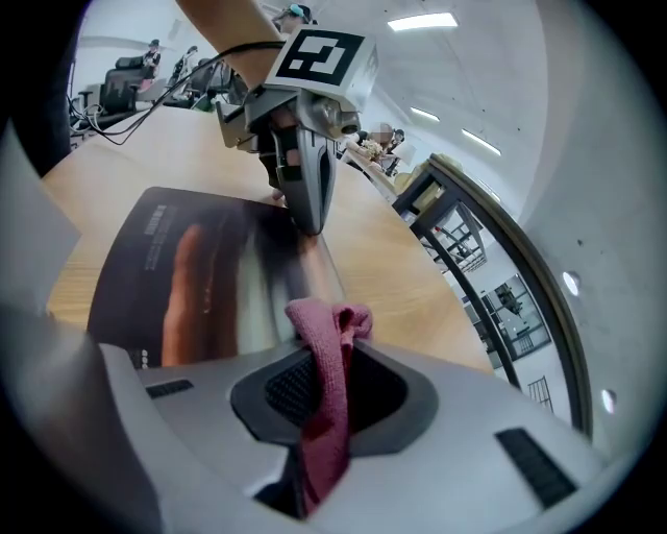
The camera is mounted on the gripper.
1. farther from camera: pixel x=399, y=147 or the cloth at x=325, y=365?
pixel x=399, y=147
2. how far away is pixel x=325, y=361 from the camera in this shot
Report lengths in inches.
roughly 3 in
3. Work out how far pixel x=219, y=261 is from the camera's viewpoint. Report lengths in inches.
roughly 4 in
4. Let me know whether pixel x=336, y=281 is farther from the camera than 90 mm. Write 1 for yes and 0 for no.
1
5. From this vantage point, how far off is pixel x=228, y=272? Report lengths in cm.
roughly 10 cm
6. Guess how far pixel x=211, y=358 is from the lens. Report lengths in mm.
roughly 66 mm
